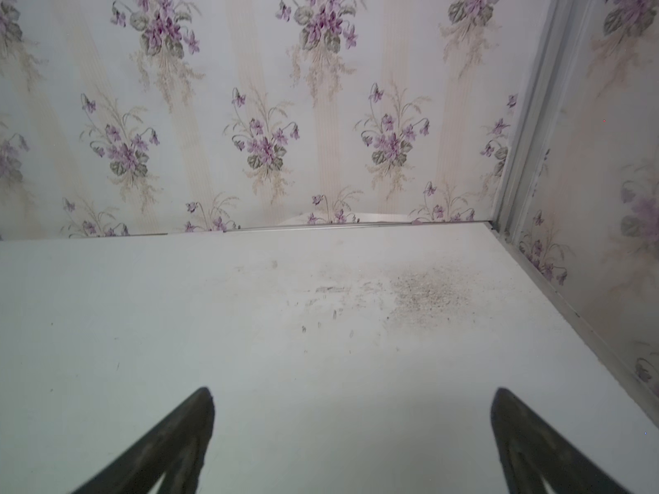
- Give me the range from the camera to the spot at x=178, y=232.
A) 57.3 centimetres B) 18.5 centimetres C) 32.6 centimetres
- A)
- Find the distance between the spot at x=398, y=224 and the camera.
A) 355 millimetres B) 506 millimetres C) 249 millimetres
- B)
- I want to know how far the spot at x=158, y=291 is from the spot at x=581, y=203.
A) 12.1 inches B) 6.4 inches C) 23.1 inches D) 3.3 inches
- C)
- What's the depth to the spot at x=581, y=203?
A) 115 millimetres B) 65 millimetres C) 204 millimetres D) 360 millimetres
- D)
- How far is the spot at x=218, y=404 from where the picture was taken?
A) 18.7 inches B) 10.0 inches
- B)
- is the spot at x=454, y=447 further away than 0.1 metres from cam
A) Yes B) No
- A)
